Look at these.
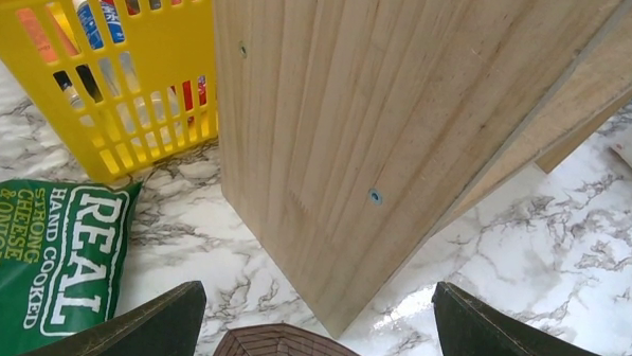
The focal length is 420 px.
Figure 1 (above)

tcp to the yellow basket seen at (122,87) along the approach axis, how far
About 218 mm.
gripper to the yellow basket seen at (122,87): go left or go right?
The answer is left.
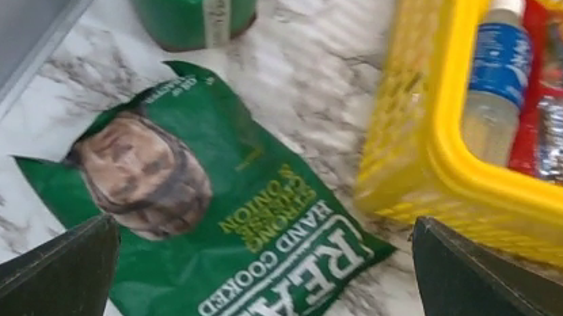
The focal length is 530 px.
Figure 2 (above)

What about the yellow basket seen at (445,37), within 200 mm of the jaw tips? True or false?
True
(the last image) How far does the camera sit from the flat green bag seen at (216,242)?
400 mm from the camera.
